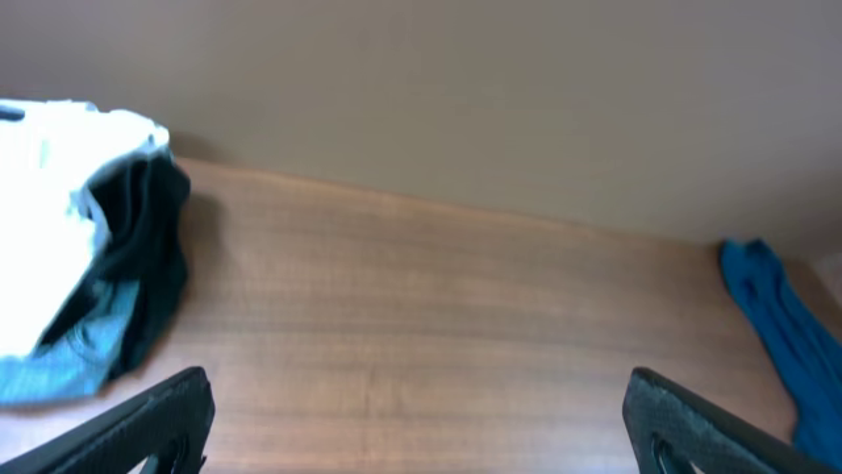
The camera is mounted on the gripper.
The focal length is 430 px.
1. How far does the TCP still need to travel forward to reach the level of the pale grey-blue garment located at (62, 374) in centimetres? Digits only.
20.7
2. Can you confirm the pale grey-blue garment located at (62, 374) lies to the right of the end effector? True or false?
False.
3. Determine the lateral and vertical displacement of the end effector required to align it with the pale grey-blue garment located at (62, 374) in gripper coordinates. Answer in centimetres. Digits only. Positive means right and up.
[-31.3, -19.7]
